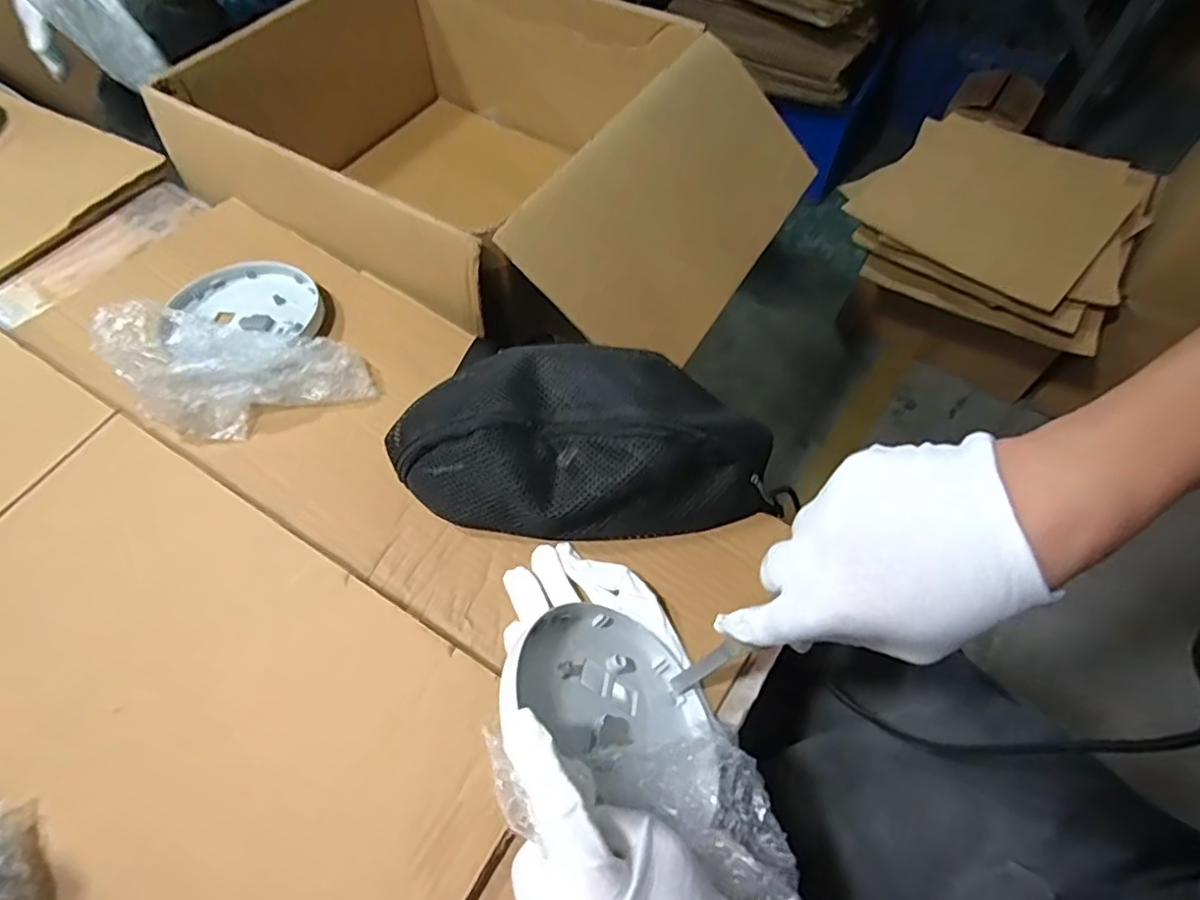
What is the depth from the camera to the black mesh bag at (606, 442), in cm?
44.8
